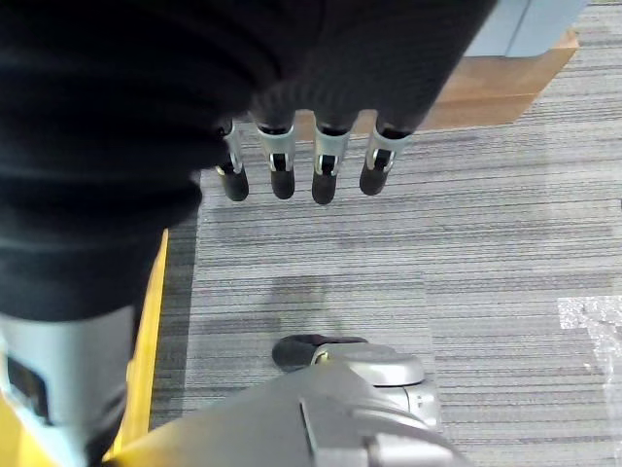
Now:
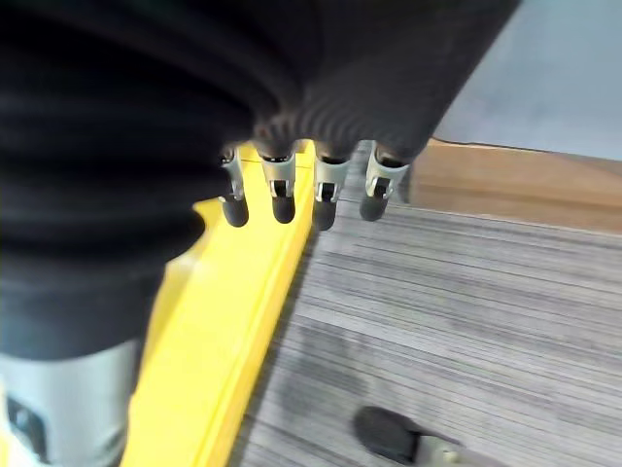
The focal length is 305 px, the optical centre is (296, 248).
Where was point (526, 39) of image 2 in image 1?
out of view
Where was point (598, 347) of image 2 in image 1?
[450, 229]
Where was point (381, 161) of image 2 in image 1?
on the gripper
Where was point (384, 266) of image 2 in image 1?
[271, 208]
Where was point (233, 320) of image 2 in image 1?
hidden
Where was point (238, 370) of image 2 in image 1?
hidden
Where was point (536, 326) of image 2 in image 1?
[403, 225]
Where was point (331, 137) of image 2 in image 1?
on the gripper
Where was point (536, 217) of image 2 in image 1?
hidden
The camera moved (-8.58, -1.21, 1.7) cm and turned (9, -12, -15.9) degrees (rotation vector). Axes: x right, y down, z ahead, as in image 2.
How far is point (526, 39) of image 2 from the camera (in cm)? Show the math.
In image 1: out of view, so can't triangulate
Estimated depth ~ 33.9 cm
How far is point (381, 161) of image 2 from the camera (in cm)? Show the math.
In image 1: it moves with the camera, so can't triangulate
Estimated depth ~ 14.3 cm
